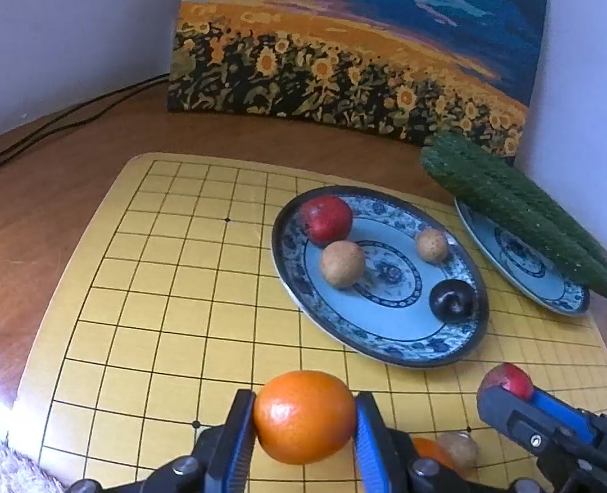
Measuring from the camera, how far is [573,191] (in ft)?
1.517

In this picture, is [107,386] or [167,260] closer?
[107,386]

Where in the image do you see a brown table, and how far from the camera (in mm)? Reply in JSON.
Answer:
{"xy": [35, 198], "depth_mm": 209}

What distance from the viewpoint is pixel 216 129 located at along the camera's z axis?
330 mm

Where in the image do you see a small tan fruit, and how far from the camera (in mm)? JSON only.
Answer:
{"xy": [460, 448], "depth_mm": 121}

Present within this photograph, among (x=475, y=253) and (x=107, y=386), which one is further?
(x=475, y=253)

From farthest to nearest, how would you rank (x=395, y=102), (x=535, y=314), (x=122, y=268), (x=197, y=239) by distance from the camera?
(x=395, y=102), (x=535, y=314), (x=197, y=239), (x=122, y=268)

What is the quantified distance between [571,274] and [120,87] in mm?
544

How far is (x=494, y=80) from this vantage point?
39.8cm

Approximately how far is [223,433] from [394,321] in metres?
0.130

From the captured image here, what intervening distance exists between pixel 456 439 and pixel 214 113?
1.216 ft

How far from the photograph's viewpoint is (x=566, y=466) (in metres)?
0.074

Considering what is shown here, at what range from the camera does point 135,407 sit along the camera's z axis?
0.125m

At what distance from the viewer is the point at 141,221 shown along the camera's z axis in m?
0.207

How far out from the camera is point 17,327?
0.135 metres

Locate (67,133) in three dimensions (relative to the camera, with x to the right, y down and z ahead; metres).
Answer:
(-0.242, -0.131, 0.286)

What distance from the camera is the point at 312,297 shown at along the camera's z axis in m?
0.183

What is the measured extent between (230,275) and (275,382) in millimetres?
97

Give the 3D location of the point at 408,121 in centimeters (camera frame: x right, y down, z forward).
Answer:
(13.1, -16.5, 40.7)
